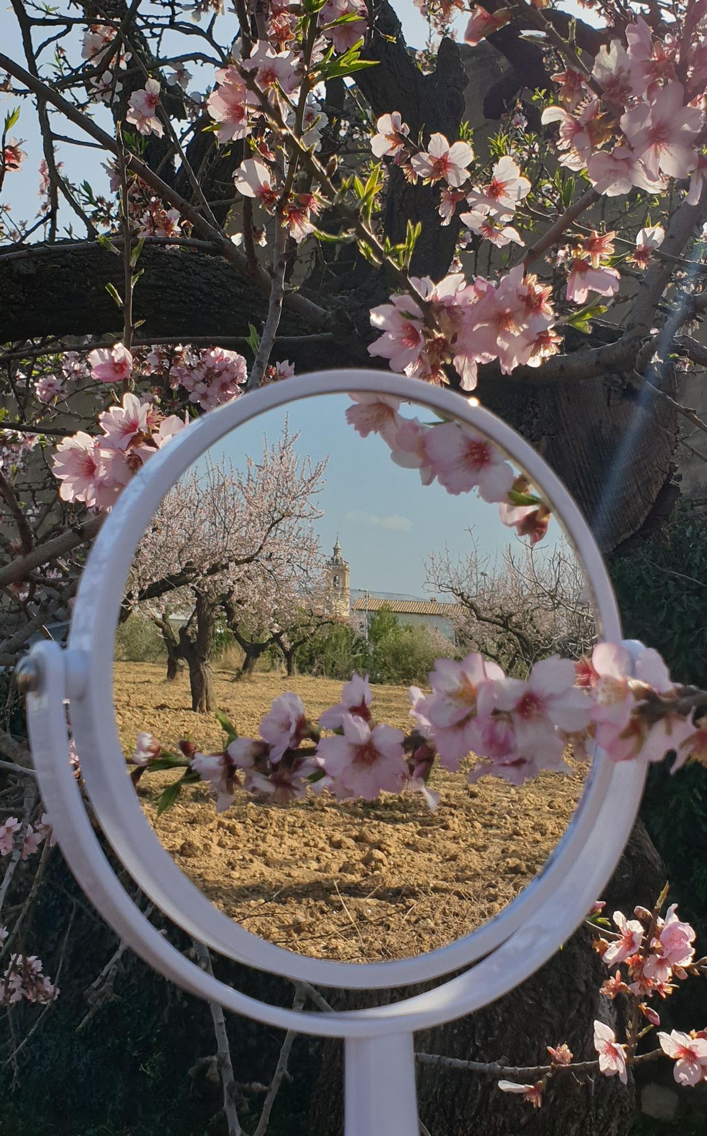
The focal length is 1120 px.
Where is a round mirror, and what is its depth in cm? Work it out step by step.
Pixel: (353, 675)
Opposite edges: (340, 393), (362, 961)
Size in the image = sqrt((362 - 340)^2 + (961 - 393)^2) = 568 px
Real size ≈ 17.0 cm
Distance from the camera = focal length * real size / size in the image = 1120 * 17.0 / 568 = 33.5 cm
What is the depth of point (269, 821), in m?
0.32
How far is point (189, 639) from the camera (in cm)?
34.5
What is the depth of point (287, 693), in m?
0.33
